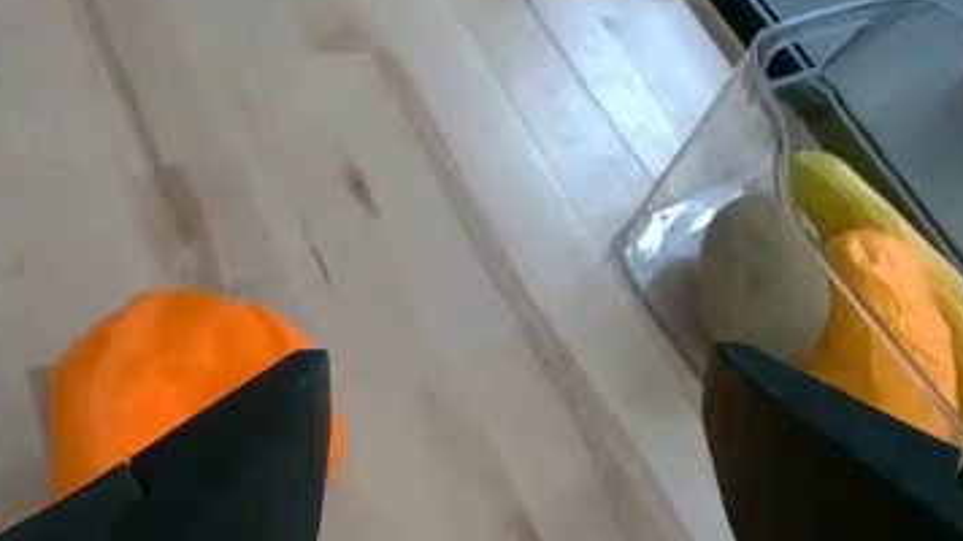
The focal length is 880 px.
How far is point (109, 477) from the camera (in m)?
0.071
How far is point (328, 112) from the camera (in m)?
0.351
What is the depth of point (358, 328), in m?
0.300
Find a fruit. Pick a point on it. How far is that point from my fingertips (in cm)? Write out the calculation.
Where the fingertips would meet: at (538, 392), depth ≈ 10.9 cm
Fruit: at (177, 388), depth ≈ 20.8 cm
Ahead = object depth - fingertip depth = 20.8 - 10.9 = 9.9 cm
Right of the fingertips ≈ -7.6 cm
Down from the fingertips ≈ 1.6 cm
Straight-line distance = sqrt(ahead^2 + right^2 + down^2) = sqrt(9.9^2 + (-7.6)^2 + 1.6^2) = 12.6 cm
